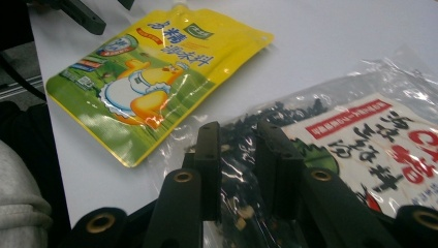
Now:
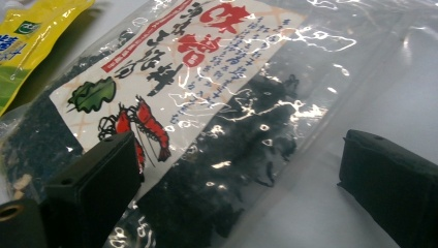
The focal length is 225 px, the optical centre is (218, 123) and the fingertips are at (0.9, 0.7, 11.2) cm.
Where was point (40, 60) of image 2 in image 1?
[223, 79]
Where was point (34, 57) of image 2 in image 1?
[218, 73]
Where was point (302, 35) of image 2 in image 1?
out of view
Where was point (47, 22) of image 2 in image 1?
[221, 39]
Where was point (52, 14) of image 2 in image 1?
[220, 30]
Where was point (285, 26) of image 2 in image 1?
out of view
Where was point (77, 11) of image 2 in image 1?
[257, 47]
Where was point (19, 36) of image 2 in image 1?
[188, 36]
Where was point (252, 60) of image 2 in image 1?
out of view
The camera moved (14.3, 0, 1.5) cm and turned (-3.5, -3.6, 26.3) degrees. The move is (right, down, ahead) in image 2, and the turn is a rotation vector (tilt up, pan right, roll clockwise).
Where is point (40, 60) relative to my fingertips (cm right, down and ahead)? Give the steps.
Match in image 1: (223, 79)
Lens distortion: small
Corrected for the turn = (223, 79) rotated by (3.5, 3.6, -26.3) degrees = (213, 64)
Parallax in x = 213 - 40 = 173 px
Pixels from centre = 213 - 218 = -5 px
Depth = (focal length * move right - pixels from centre * move ahead) / parallax = (225 * 14.3 - (-5) * 1.5) / 173 = (3217.5 - (-7.5)) / 173 = 3225 / 173 = 18.6 cm
Right of the camera = (x - centre x) * depth / focal length = (40 - 218) * 18.6 / 225 = -14.7 cm
Down from the camera = (y - centre y) * depth / focal length = (60 - 123) * 18.6 / 225 = -5.2 cm
From the fingertips = (right, down, depth) - fingertips = (-14.7, -5.2, 18.6) - (0.9, 0.7, 11.2) = (-15.6, -5.9, 7.4) cm
Between the fingers? no
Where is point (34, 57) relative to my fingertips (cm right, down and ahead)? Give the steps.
Match in image 1: (218, 73)
Lens distortion: small
Corrected for the turn = (218, 73) rotated by (3.5, 3.6, -26.3) degrees = (206, 61)
Parallax in x = 206 - 34 = 172 px
Pixels from centre = 206 - 218 = -12 px
Depth = (focal length * move right - pixels from centre * move ahead) / parallax = (225 * 14.3 - (-12) * 1.5) / 172 = (3217.5 - (-18)) / 172 = 3235.5 / 172 = 18.8 cm
Right of the camera: about -15.5 cm
Down from the camera: about -5.6 cm
From the fingertips = (right, down, depth) - fingertips = (-15.5, -5.6, 18.8) - (0.9, 0.7, 11.2) = (-16.4, -6.3, 7.6) cm
Between the fingers? no
